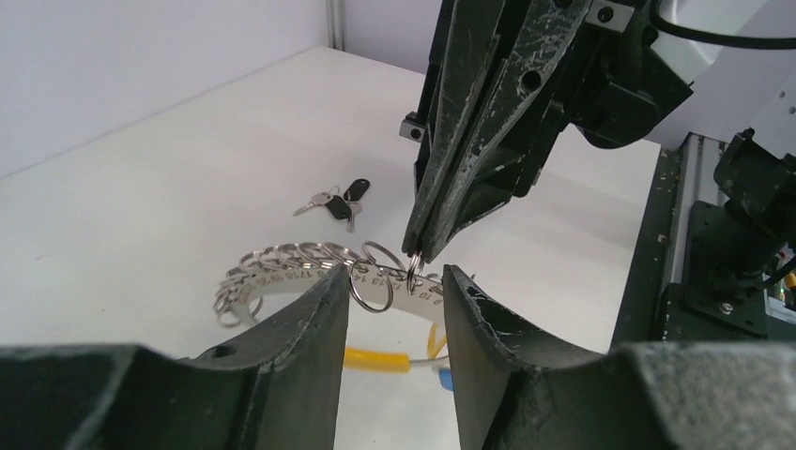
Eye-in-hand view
1. In 'the bare silver key @ (322, 197) is ___ the camera than the yellow grip @ (363, 360)', which phrase, closer to or farther from, would make the sentence right?
farther from
2. Is it false that the yellow grip @ (363, 360) is closer to the camera than the bare silver key @ (322, 197)?
no
3. Would moving the gripper left in the camera's view bring it closer to the bare silver key @ (322, 197)?
yes
